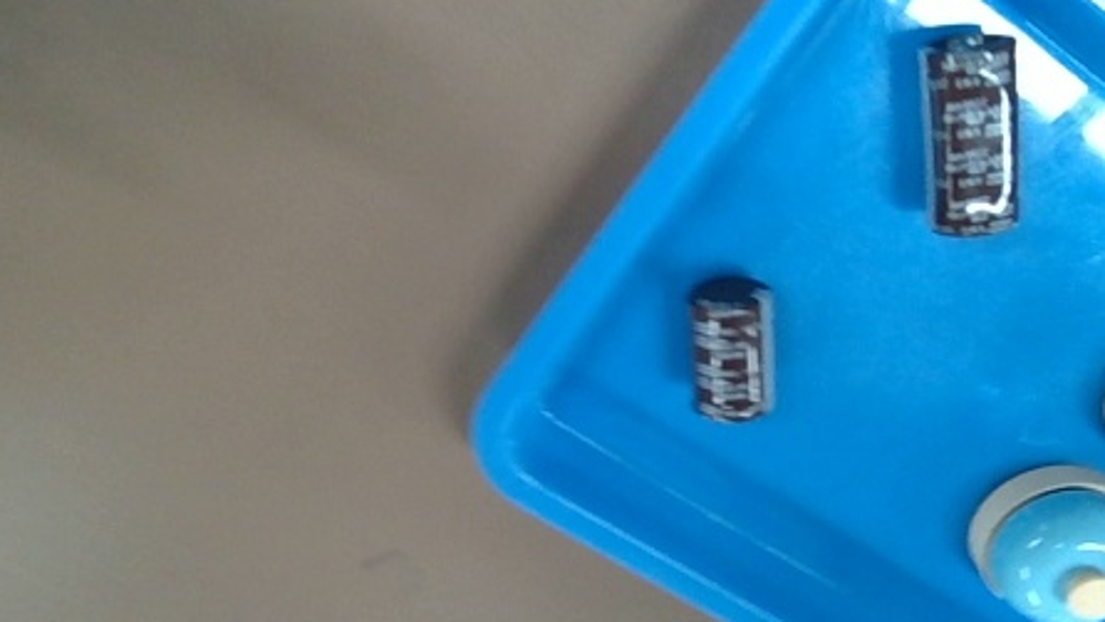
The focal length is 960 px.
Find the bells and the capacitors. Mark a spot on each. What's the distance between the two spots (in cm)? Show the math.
Bells: pixel (1066, 546), depth ≈ 36.1 cm
Capacitors: pixel (729, 353), depth ≈ 33.5 cm
Offset across the image ≈ 15.1 cm
Depth offset = 36.1 − 33.5 = 2.6 cm
Total distance = √(offset across the image² + depth offset²) = √(15.1² + 2.6²) = 15.3 cm
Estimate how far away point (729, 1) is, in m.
0.315
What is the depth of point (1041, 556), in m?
0.365
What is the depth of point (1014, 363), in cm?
36.5
